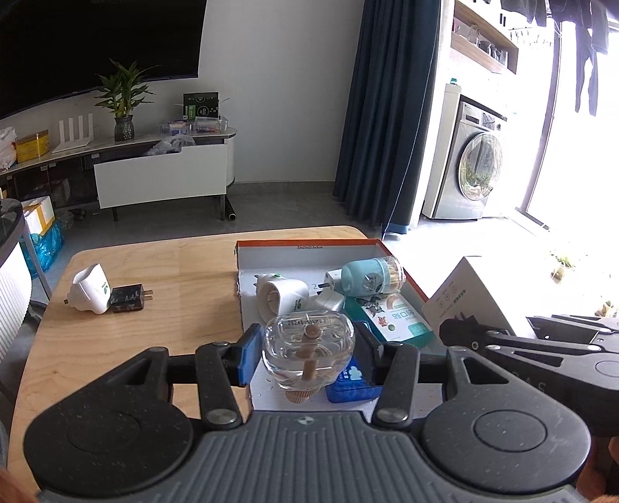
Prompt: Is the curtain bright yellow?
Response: No, the curtain is dark blue.

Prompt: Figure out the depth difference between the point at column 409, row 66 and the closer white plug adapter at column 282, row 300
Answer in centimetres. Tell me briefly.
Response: Looks like 72.7 centimeters.

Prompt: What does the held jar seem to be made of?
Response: It seems to be made of clear glass or plastic.

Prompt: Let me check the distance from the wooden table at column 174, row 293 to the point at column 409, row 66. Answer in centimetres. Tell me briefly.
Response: Around 132.8 centimeters.

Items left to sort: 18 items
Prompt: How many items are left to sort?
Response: 18 items

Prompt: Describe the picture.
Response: A black gripper holds a clear jar above a box of small items on a wooden table, with a TV, a dark blue curtain and a washing machine in the background.

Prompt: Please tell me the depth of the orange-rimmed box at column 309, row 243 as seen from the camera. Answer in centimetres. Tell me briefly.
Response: Maybe 43.0 centimeters.

